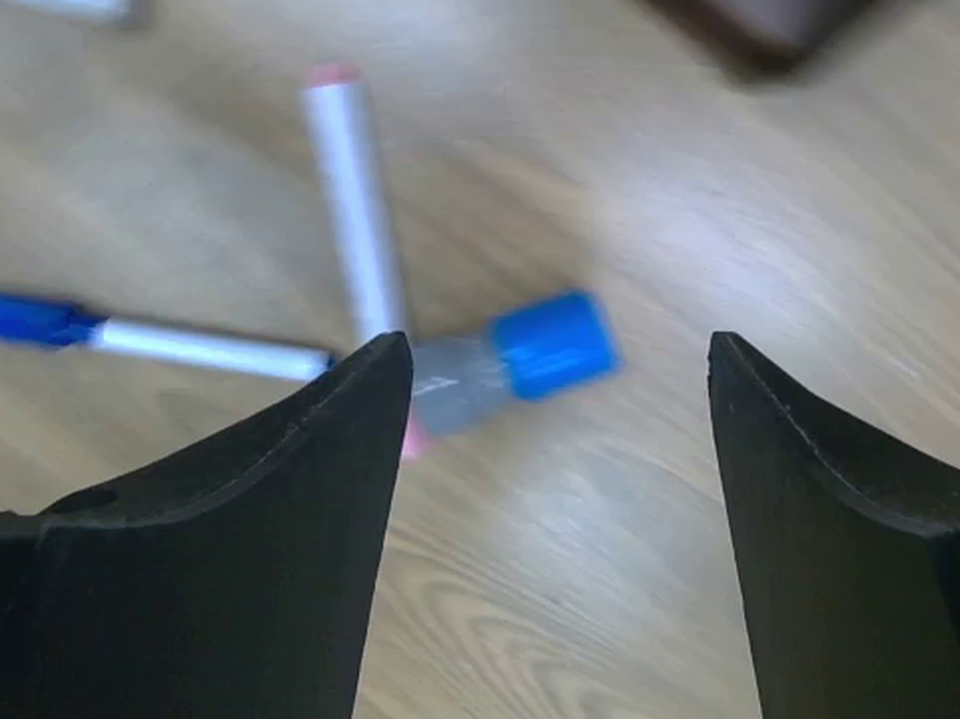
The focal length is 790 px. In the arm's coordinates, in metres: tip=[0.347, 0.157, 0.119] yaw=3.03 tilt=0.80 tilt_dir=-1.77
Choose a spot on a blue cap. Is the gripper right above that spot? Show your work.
Blue cap: pixel (553, 344)
Spot straight below the gripper: (542, 285)
Gap right in the picture ≈ 0.003 m
Gap up in the picture ≈ -0.014 m
Picture right, in the arm's axes = (cos(yaw), sin(yaw)) = (cos(3.03), sin(3.03)) = (-0.994, 0.111)
Picture up, in the arm's axes = (-sin(yaw), cos(yaw)) = (-0.111, -0.994)
Move = gap right * picture right + gap up * picture up = 0.003 * (-0.994, 0.111) + (-0.014) * (-0.111, -0.994) = (-0.001, 0.014) m
Target = tip + move = (0.347, 0.157) + (-0.001, 0.014) = (0.346, 0.171) m
Distance to move = sqrt((-0.001)^2 + 0.014^2) = 0.014 m
Lined up (within 0.02 m)? 0.014 < 0.02, so yes
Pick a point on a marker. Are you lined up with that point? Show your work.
Marker: pixel (34, 322)
Spot straight below the gripper: (542, 285)
Gap right in the picture ≈ -0.150 m
Gap up in the picture ≈ -0.006 m
Picture right, in the arm's axes = (cos(yaw), sin(yaw)) = (cos(3.03), sin(3.03)) = (-0.994, 0.111)
Picture up, in the arm's axes = (-sin(yaw), cos(yaw)) = (-0.111, -0.994)
Move = gap right * picture right + gap up * picture up = -0.150 * (-0.994, 0.111) + (-0.006) * (-0.111, -0.994) = (0.150, -0.011) m
Target = tip + move = (0.347, 0.157) + (0.150, -0.011) = (0.497, 0.146) m
Distance to move = sqrt(0.150^2 + (-0.011)^2) = 0.150 m
Lined up (within 0.02 m)? 0.150 >= 0.02, so no
